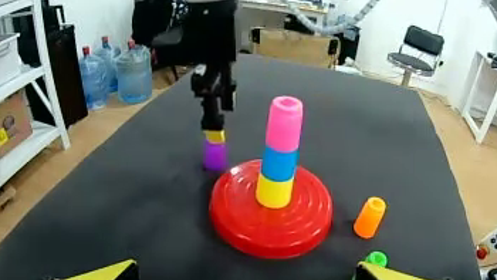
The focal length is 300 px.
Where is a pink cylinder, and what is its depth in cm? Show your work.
Pixel: (286, 111)
Opposite edges: (281, 151), (288, 97)
Span in the image = sqrt((288 - 281)^2 + (151 - 97)^2) = 54 px
Actual span: about 6.1 cm
Depth = focal length * actual span / span in the image = 300 * 6.1 / 54 = 33.9 cm
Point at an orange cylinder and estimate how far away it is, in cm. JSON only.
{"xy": [368, 221], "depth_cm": 37.0}
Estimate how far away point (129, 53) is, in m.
1.90
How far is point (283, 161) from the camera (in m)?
0.35
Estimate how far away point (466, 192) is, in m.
1.40
